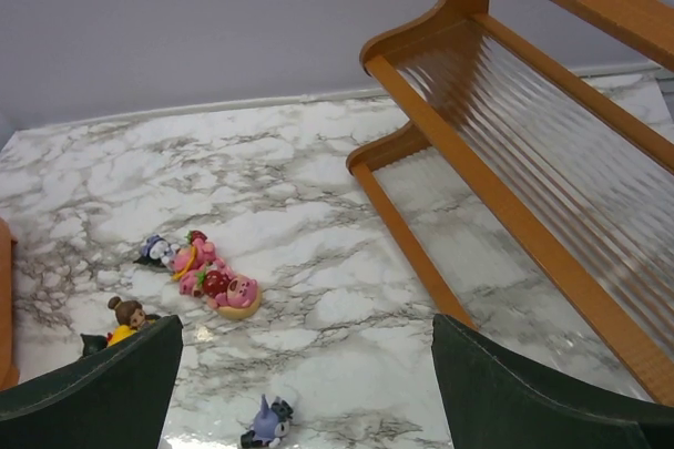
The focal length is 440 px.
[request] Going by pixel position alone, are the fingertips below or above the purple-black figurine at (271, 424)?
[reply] above
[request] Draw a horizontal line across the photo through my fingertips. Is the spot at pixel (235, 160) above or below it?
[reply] above
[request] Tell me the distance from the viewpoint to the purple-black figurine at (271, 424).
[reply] 403 millimeters
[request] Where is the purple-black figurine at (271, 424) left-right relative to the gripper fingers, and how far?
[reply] 41 millimeters left
